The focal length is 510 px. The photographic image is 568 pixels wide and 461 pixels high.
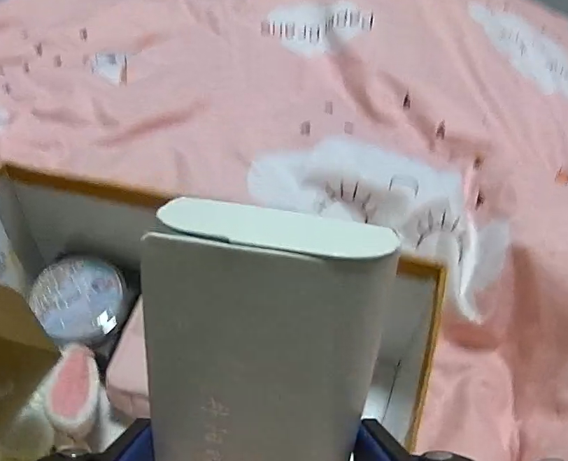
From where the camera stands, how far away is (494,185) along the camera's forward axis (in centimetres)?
41.0

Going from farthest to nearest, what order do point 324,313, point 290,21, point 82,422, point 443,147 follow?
1. point 290,21
2. point 443,147
3. point 82,422
4. point 324,313

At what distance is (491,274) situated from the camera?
1.170 ft

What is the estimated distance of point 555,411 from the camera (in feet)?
0.977

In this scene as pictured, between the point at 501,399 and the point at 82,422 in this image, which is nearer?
the point at 82,422

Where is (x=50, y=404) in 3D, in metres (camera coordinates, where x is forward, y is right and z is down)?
(0.245, -0.123, 0.089)

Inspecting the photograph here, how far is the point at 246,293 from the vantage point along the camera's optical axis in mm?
95

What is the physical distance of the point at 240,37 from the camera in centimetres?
64.4

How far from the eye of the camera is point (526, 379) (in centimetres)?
33.1

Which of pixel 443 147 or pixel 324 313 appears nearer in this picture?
pixel 324 313

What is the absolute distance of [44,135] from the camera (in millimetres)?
476

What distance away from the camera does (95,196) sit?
0.308 meters

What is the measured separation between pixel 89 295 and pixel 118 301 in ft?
0.067

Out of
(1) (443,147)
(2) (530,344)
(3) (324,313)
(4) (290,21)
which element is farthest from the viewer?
(4) (290,21)

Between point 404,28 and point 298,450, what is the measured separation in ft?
2.090

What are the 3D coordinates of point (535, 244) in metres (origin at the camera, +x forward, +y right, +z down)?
(0.338, 0.176, 0.005)

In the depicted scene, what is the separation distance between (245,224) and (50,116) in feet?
1.553

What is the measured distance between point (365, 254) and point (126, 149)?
15.47 inches

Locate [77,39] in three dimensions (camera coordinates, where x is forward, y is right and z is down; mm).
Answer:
(618, -263, -258)

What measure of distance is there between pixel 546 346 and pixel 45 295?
0.338m

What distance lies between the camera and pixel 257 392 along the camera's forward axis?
10.1cm

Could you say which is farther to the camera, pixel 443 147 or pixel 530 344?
pixel 443 147

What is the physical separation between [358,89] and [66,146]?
0.316 m
